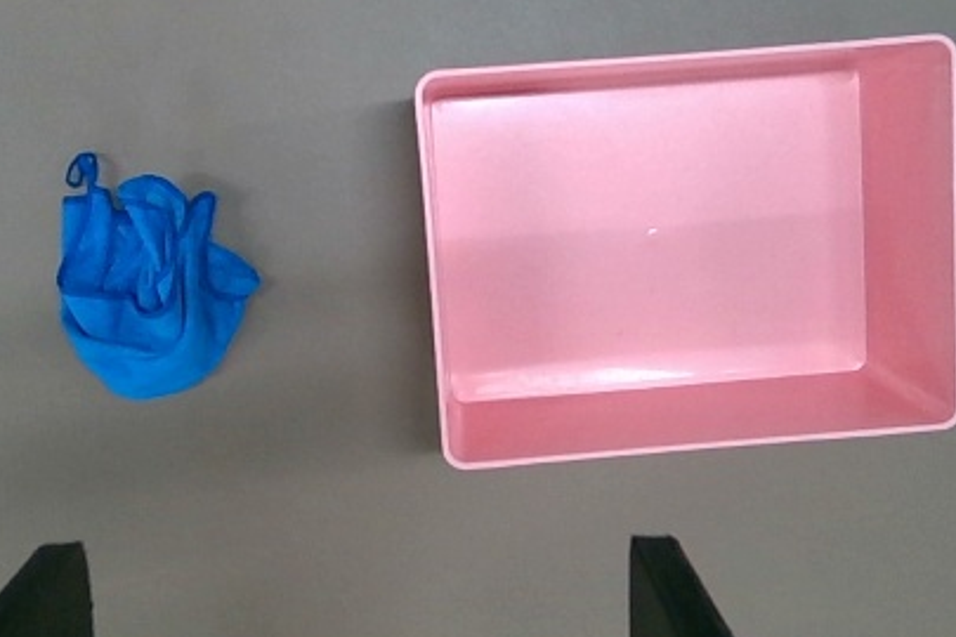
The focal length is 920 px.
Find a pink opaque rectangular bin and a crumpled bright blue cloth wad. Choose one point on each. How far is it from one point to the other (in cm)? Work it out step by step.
Pink opaque rectangular bin: pixel (688, 432), depth ≈ 57.4 cm
Crumpled bright blue cloth wad: pixel (149, 286), depth ≈ 60.5 cm
Offset in the image plane ≈ 35.9 cm
Depth offset = 60.5 - 57.4 = 3.1 cm
Distance = sqrt(offset in the image plane^2 + depth offset^2) = sqrt(35.9^2 + 3.1^2) = 36.0 cm
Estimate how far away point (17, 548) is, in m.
0.659
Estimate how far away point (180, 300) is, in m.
0.604
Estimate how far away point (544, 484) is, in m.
0.656
